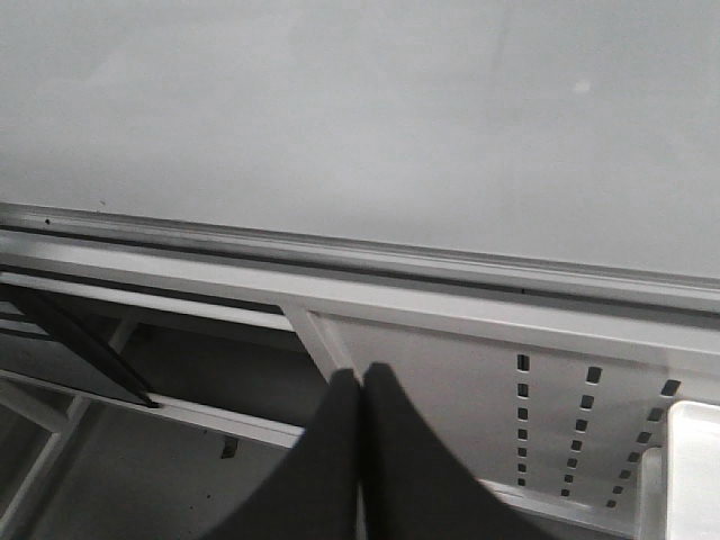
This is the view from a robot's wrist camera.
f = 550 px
- What's the left-right, up-down, front-back correction to get the jaws on the board seen at (339,113)?
- Left: 0.3 in, up: 1.9 in, forward: 4.7 in.
